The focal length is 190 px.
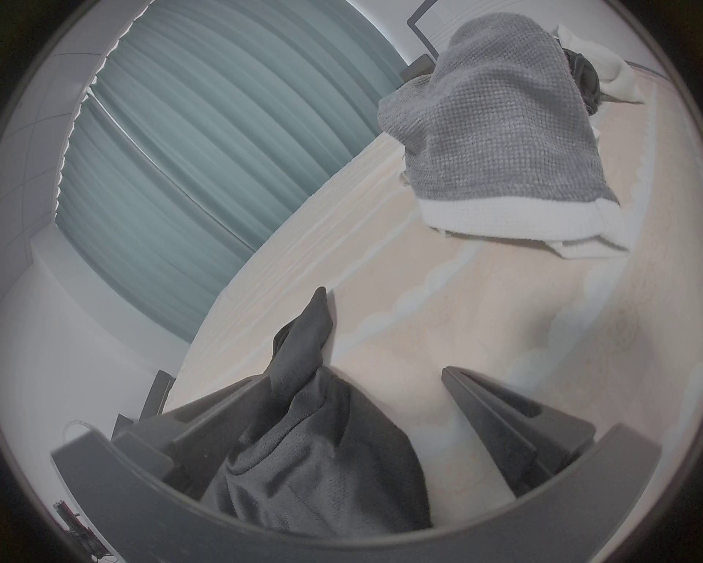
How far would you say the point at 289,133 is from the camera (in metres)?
0.97

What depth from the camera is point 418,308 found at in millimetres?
112

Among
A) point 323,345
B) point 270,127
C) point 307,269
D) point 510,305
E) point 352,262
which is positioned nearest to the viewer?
point 510,305

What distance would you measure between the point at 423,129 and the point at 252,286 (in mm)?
510

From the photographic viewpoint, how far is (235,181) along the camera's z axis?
1.06 m

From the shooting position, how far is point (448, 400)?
0.07 m

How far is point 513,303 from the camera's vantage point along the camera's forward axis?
0.07 metres

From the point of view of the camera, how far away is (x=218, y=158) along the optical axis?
95.1cm

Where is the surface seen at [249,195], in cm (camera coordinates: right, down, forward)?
(-68.7, -58.0, 112.9)

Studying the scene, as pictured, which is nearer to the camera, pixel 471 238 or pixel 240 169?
pixel 471 238

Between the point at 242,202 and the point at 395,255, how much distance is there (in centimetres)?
136.0

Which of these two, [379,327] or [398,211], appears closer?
[379,327]

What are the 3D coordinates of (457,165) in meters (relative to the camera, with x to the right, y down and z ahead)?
(0.068, -0.073, 0.100)

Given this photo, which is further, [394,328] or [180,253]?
[180,253]

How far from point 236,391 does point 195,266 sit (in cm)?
177.1

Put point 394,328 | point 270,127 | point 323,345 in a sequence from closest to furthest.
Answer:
point 394,328 < point 323,345 < point 270,127

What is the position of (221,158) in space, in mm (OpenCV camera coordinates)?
(-845, -801, 957)

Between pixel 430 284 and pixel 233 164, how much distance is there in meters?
1.43

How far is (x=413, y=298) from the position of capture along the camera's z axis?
11.9 cm

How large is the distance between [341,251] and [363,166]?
40.1cm

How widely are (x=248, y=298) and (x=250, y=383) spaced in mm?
414

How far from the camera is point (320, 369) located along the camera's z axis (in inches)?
4.72

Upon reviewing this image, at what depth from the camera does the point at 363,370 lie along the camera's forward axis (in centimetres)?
10.9
